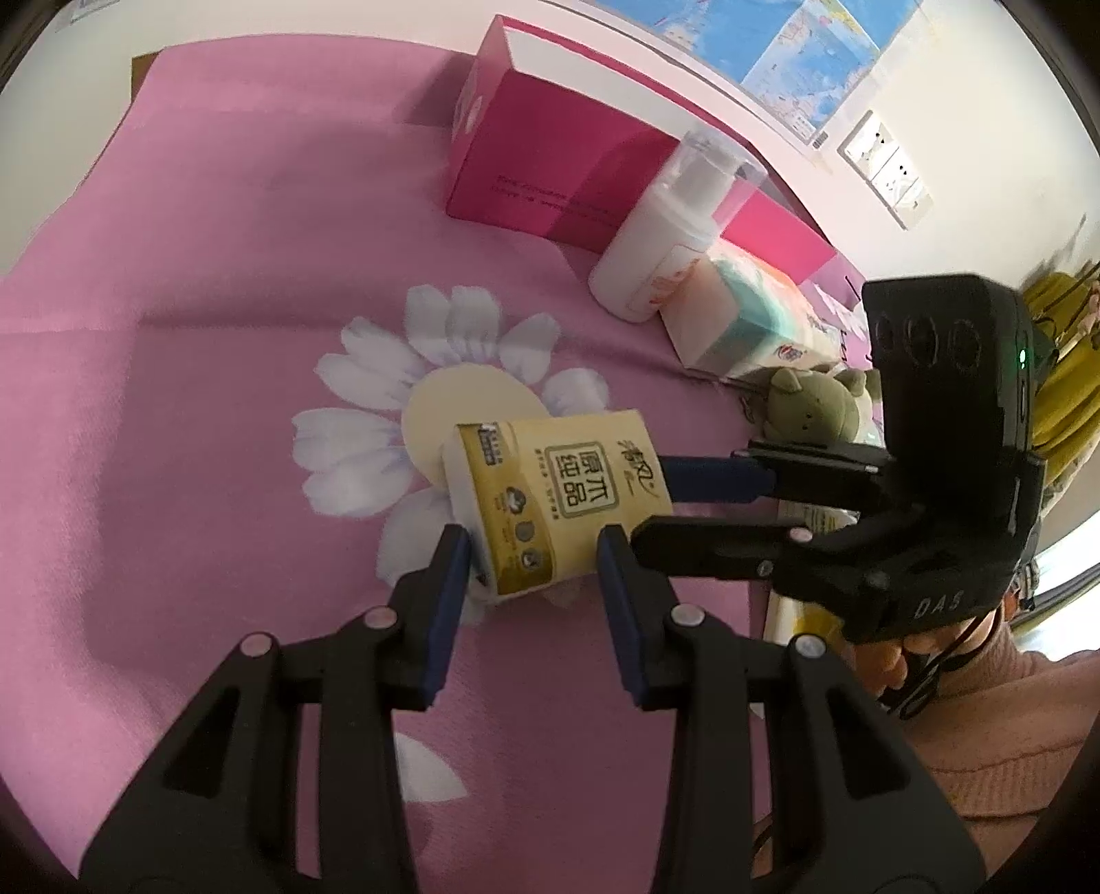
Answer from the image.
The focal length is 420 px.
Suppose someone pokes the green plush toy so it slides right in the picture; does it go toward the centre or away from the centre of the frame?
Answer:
away from the centre
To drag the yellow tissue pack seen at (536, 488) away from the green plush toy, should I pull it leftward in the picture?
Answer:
yes
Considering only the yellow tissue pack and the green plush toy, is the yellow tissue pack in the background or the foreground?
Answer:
the foreground
